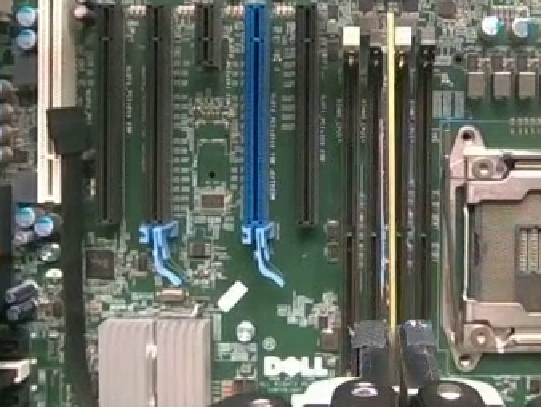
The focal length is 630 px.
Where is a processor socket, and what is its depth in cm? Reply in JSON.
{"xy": [536, 218], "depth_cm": 26.2}
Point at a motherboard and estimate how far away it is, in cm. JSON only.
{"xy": [362, 117], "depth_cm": 26.2}
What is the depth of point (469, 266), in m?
0.26
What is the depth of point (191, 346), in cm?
25.5
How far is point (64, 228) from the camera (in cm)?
25.2
